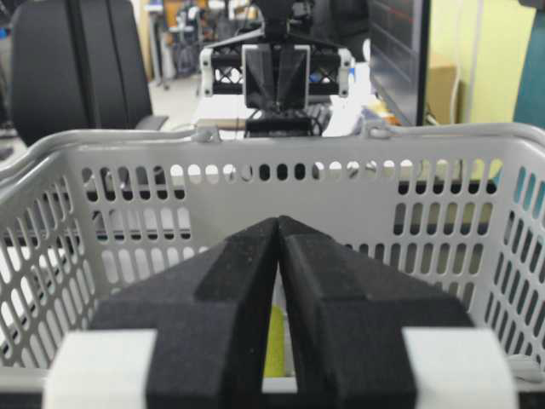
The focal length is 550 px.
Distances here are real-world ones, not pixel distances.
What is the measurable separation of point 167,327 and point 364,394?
0.030m

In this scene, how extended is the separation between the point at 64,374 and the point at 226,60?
45.6 centimetres

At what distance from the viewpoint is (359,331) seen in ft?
0.273

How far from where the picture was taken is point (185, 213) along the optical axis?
448 millimetres

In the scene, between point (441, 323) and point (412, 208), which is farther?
point (412, 208)

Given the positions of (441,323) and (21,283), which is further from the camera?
(21,283)

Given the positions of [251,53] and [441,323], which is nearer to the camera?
[441,323]

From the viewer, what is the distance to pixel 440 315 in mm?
83

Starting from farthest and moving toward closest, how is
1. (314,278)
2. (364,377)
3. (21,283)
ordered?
(21,283), (314,278), (364,377)

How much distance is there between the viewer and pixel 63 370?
80 mm

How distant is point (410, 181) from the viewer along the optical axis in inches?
16.71

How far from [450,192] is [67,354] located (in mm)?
386

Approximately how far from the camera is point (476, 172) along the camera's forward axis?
0.418 meters

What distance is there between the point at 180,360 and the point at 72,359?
0.016 metres

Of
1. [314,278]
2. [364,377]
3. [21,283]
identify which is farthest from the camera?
[21,283]

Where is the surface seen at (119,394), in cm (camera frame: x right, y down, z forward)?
(-2.1, 2.6, 7.9)

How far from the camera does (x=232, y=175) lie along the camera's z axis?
43.2 cm

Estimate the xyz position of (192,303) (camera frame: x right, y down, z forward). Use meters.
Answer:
(-0.012, 0.015, 0.090)

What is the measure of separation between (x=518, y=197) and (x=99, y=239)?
1.073 feet

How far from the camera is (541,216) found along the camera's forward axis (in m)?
0.368

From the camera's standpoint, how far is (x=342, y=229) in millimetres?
449

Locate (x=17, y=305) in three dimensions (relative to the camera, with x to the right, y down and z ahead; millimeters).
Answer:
(-156, 58, 344)

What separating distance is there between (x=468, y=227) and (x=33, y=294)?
318 mm
